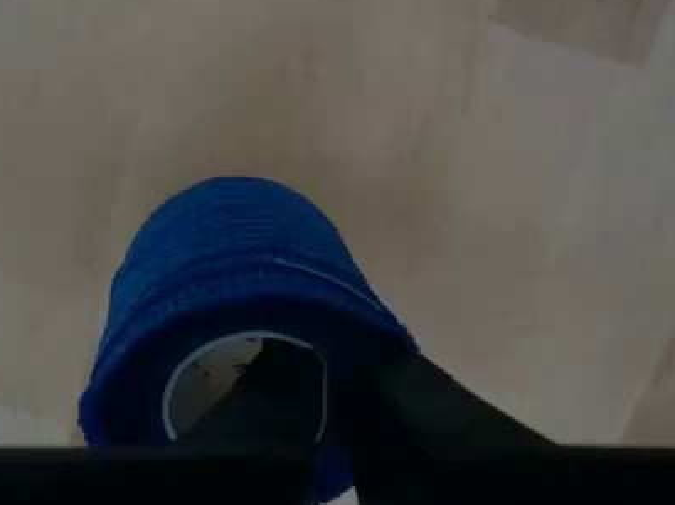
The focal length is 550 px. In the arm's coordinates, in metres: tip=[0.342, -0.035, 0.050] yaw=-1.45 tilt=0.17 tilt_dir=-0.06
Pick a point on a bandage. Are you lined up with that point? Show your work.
Bandage: at (231, 313)
Spot straight below the gripper: (306, 275)
Offset right in the picture ≈ -0.018 m
Offset up in the picture ≈ 0.013 m, after correcting for the viewing angle (in raw pixels, the point is below the landing spot)
Picture right, in the arm's axes = (cos(yaw), sin(yaw)) = (cos(-1.45), sin(-1.45)) = (0.121, -0.993)
Picture up, in the arm's axes = (-sin(yaw), cos(yaw)) = (0.993, 0.121)
Move = offset right · picture right + offset up · picture up = -0.018 · (0.121, -0.993) + 0.013 · (0.993, 0.121) = (0.011, 0.019) m
Target = tip + move = (0.342, -0.035) + (0.011, 0.019) = (0.353, -0.016) m
Distance to move = √(0.011² + 0.019²) = 0.022 m
Lined up (within 0.02 m)? 0.022 ≥ 0.02, so no
